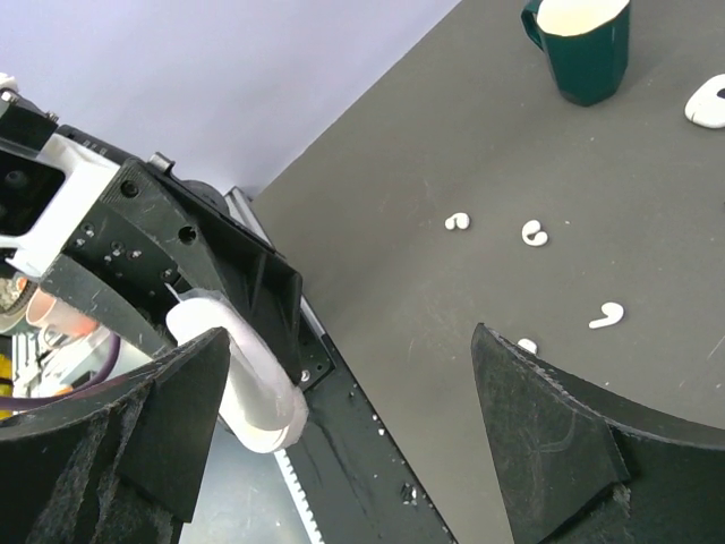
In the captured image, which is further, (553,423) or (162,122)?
(162,122)

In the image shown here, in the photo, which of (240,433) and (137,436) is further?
(240,433)

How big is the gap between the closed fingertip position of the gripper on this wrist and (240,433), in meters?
0.057

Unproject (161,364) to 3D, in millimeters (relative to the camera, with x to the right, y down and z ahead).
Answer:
(-48, 21, 105)

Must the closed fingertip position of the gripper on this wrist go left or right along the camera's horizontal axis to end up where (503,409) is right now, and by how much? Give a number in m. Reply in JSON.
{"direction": "right", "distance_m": 0.041}

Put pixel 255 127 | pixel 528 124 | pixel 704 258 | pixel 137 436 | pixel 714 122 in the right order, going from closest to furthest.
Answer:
pixel 137 436
pixel 704 258
pixel 714 122
pixel 528 124
pixel 255 127

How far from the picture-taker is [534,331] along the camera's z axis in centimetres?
43.5

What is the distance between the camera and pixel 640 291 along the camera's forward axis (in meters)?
0.403

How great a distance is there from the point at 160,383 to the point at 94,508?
2.8cm

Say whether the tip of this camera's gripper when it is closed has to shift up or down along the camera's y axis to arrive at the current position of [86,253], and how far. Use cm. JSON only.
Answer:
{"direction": "up", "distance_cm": 3.1}

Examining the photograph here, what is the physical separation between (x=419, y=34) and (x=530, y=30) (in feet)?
0.931

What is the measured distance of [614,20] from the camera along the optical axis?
407 mm

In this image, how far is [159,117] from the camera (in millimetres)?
635

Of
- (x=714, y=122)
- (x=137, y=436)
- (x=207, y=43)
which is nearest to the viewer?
(x=137, y=436)

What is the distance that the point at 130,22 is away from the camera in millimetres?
544

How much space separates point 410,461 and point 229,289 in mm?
325

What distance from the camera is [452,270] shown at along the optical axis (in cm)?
50.6

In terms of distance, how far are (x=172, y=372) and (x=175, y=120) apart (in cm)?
64.4

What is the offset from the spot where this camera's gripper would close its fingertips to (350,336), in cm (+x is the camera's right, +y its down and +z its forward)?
(-1.0, 5.2, 38.7)

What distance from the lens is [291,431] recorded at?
16.4 centimetres

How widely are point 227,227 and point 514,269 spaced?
1.114ft

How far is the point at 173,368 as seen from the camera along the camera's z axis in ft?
0.338

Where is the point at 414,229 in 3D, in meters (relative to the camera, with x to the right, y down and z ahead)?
(0.065, -0.058, 0.555)

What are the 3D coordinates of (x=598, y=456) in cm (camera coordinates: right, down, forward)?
(3.9, 3.0, 7.2)

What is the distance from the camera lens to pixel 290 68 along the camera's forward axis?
678 millimetres

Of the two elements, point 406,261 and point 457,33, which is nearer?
point 406,261

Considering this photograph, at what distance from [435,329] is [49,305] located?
27.01 inches
